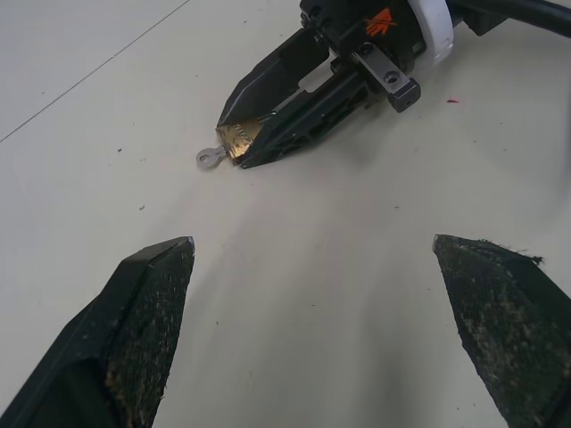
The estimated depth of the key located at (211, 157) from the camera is 0.20 meters.
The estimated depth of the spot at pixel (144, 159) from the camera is 0.20 meters.
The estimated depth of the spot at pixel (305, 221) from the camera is 0.17 meters.
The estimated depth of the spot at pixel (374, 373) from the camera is 0.13 meters.
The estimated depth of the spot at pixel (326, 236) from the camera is 0.17 meters.
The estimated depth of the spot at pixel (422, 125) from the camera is 0.20 meters.
